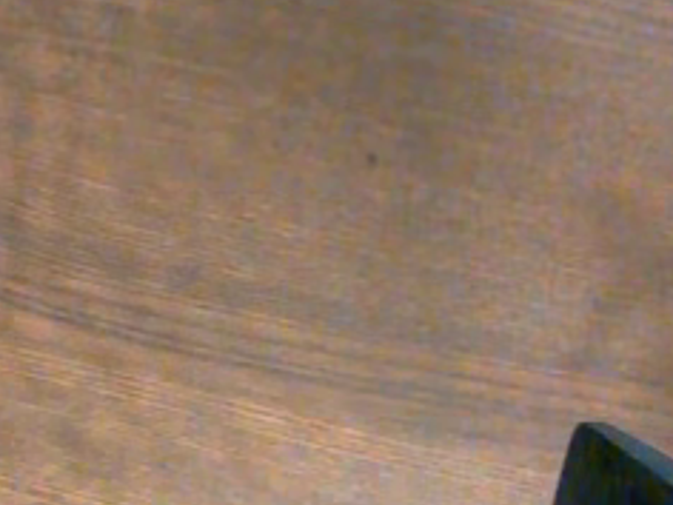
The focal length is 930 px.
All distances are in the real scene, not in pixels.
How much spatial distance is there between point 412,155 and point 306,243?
0.192 ft

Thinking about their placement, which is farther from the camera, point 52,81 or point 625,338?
point 625,338

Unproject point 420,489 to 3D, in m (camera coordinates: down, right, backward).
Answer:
(0.090, 0.029, -0.386)

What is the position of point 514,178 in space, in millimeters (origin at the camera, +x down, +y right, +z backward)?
(-32, 71, -411)

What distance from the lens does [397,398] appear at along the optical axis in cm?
38.9

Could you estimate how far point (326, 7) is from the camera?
15.95 inches

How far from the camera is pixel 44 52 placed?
37.8cm

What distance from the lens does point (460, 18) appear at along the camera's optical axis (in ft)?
1.364

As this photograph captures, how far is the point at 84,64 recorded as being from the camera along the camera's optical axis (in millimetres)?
380

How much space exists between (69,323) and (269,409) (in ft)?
0.283

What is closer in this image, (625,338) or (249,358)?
(249,358)

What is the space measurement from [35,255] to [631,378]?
24.2cm

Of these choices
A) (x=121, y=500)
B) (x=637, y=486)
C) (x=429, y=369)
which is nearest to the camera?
(x=637, y=486)

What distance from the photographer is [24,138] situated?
0.372 m

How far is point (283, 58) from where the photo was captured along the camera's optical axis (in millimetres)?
398

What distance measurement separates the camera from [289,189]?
0.391 m

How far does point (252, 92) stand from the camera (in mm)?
394

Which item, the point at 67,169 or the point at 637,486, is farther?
the point at 67,169

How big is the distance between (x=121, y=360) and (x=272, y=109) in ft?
0.401

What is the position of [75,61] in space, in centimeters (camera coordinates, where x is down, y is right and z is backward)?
(-8.1, -11.0, -38.0)

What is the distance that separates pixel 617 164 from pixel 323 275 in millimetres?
132

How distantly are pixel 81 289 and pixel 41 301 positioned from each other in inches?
0.67

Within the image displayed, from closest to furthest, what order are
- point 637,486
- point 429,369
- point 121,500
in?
1. point 637,486
2. point 121,500
3. point 429,369
